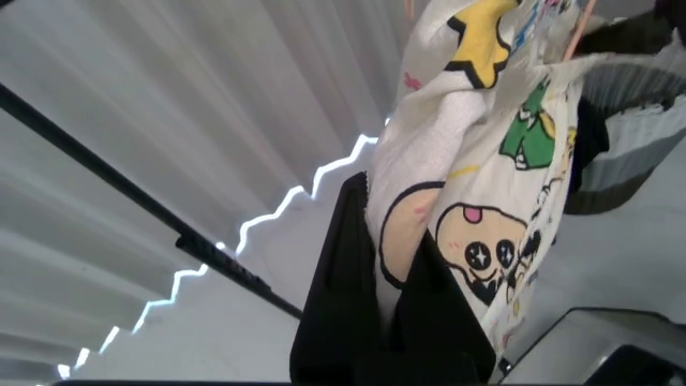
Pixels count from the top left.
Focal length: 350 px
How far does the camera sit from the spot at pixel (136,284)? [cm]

140.2 centimeters

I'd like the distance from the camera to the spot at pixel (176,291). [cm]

150.3 centimeters

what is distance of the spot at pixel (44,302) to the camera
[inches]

48.7 inches

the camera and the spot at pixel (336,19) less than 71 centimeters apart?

no

